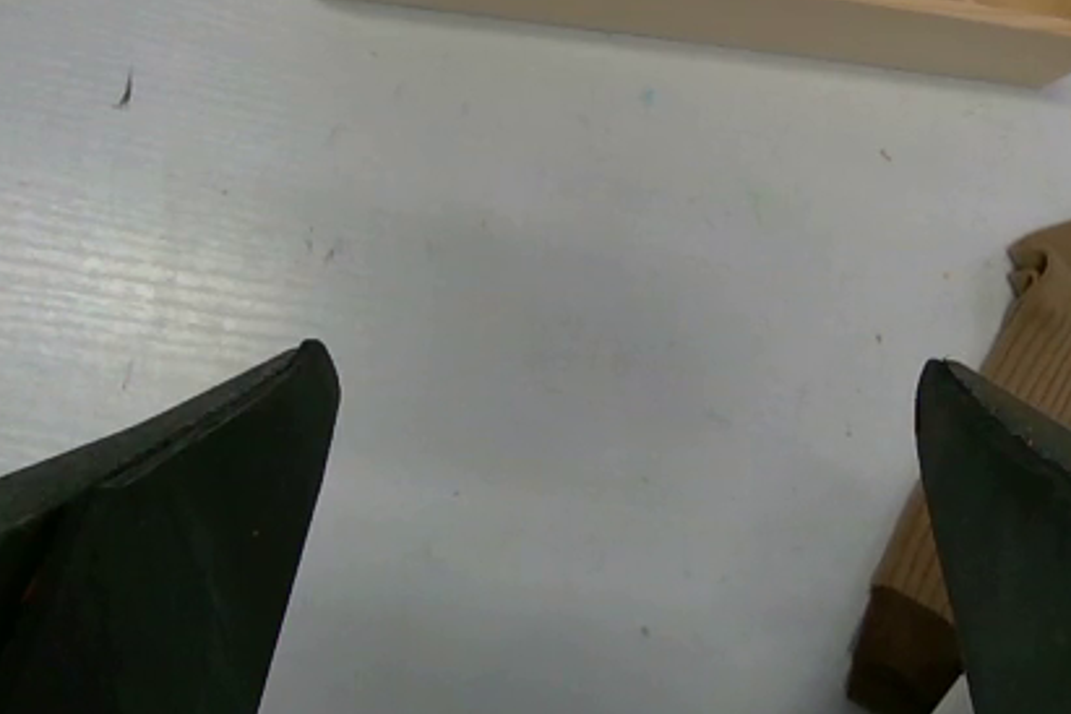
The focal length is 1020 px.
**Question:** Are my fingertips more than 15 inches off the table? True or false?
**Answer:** false

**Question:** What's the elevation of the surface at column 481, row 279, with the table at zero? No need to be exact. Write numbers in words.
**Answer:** zero inches

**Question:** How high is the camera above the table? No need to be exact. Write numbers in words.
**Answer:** thirteen inches

